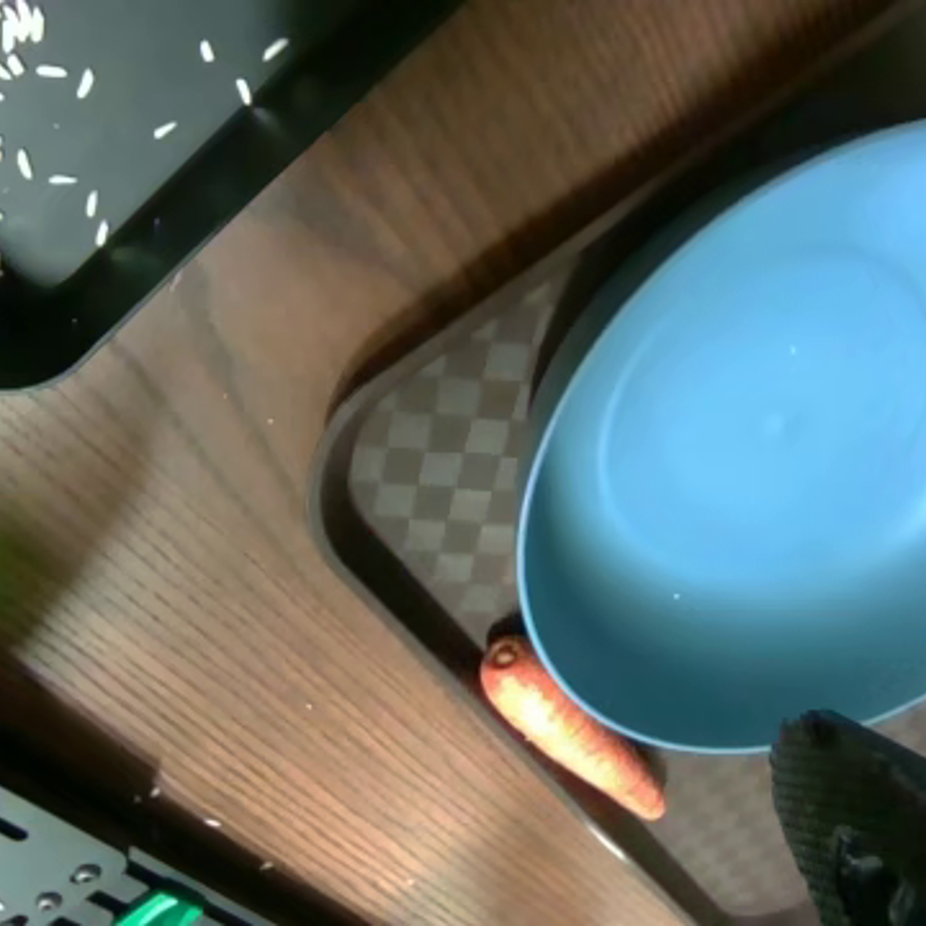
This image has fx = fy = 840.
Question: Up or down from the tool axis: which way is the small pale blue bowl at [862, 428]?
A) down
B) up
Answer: A)

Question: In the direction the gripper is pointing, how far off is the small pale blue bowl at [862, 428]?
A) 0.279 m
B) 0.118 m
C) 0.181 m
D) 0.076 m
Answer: C)

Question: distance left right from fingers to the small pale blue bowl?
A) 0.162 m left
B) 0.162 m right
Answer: B)

